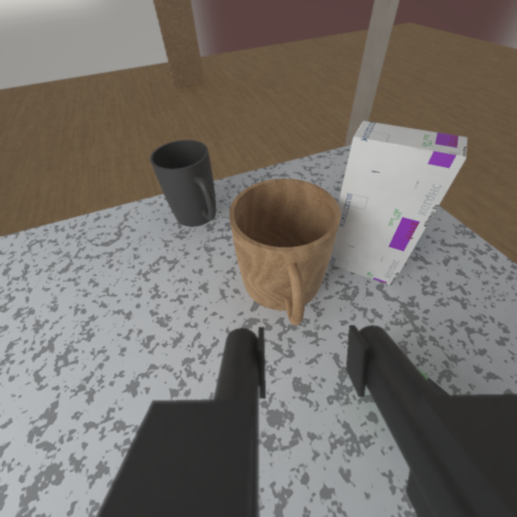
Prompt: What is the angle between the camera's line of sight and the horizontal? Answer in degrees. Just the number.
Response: 50

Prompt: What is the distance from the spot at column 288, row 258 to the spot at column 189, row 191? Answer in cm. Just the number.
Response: 17.9

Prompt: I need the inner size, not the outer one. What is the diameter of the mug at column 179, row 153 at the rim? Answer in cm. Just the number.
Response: 6.5

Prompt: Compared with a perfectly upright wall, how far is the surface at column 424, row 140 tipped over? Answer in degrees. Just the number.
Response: 90

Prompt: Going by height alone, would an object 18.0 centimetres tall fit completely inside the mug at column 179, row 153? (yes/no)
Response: No

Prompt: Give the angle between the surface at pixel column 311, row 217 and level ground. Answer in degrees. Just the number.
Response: 89

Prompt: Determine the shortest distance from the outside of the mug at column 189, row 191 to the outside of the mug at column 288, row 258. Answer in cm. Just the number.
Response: 5.8

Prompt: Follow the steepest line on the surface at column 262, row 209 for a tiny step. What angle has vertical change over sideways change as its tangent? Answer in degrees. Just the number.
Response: 89

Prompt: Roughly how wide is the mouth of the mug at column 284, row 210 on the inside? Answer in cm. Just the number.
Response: 9.1

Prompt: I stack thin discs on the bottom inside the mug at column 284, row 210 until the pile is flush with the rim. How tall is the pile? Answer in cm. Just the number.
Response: 9.5

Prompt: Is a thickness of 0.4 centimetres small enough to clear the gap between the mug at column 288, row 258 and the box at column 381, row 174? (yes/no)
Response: Yes

